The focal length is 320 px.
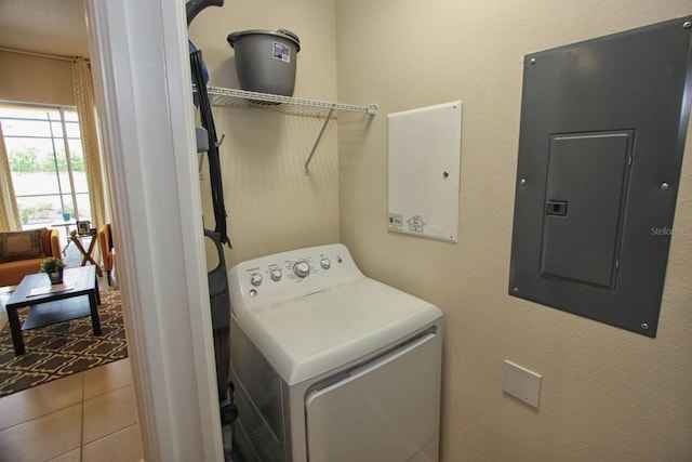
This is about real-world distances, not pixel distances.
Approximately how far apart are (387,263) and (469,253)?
420mm

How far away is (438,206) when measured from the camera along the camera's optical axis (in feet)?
3.92

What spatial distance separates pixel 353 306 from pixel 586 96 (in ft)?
3.00

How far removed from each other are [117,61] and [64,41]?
14.9 feet

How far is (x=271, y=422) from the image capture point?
36.9 inches

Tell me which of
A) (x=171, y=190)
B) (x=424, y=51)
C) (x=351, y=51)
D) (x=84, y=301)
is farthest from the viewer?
(x=84, y=301)

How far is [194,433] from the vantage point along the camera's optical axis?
0.57 m

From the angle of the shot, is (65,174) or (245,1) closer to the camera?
(245,1)

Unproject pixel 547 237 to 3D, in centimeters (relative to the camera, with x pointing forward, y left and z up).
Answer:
(92, -58, -2)

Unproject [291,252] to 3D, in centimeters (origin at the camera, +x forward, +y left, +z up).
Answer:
(137, 23, -9)

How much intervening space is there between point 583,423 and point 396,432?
540mm

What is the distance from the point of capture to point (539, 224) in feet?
3.06

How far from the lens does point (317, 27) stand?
1502 millimetres

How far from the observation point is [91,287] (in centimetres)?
264

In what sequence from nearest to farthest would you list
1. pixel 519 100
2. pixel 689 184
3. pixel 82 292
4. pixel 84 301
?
pixel 689 184
pixel 519 100
pixel 82 292
pixel 84 301

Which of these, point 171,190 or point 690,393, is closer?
point 171,190

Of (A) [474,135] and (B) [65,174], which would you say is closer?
(A) [474,135]

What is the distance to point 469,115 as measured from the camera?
41.6 inches

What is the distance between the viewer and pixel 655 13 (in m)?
0.70

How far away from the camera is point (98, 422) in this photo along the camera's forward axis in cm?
174

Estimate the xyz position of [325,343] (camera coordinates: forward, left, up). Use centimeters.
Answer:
(90, 6, -32)

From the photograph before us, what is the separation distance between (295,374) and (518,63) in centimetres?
106

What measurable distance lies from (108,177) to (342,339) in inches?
26.7
